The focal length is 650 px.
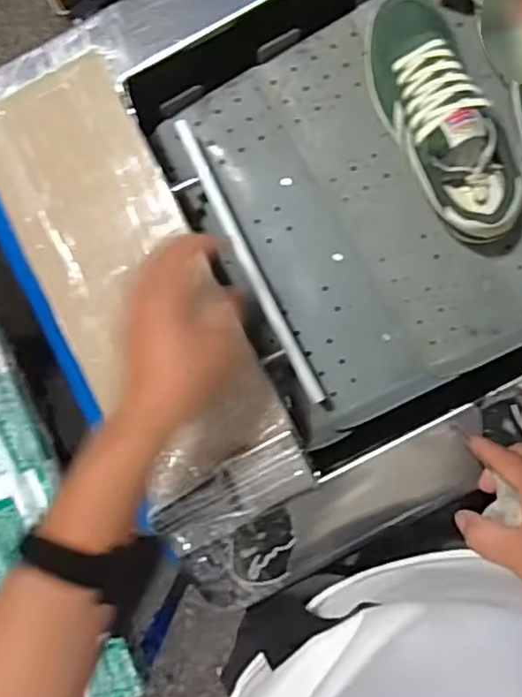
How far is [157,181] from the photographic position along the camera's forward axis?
646 mm

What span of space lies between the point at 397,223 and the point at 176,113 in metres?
0.266

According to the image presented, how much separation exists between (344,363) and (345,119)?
0.856ft

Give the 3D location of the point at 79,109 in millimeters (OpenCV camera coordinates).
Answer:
(-185, -245, 638)

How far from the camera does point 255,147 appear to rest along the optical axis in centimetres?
68.3

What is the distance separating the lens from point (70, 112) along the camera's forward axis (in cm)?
64.0

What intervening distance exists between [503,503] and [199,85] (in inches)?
19.66

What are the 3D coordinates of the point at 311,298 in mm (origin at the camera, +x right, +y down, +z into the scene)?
(55, -57, 695)

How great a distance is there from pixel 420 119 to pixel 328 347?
253 mm

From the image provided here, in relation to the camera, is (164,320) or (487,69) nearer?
(164,320)

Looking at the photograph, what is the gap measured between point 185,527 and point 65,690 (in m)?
0.244

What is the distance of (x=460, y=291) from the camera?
0.668m

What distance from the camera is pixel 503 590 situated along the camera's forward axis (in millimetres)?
470

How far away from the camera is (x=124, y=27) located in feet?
2.076

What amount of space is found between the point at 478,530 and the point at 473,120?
1.109ft

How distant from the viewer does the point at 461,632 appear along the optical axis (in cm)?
40.1

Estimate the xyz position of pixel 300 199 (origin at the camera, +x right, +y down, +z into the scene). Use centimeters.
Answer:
(4.3, -16.3, 68.3)

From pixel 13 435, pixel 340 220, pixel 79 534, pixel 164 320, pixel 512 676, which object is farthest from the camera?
pixel 13 435

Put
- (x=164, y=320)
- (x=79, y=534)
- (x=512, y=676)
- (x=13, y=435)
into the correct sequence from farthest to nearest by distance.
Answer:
(x=13, y=435), (x=164, y=320), (x=79, y=534), (x=512, y=676)

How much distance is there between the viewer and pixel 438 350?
67.1 cm

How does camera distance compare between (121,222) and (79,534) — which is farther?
(121,222)

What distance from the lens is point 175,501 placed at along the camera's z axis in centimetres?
64.4
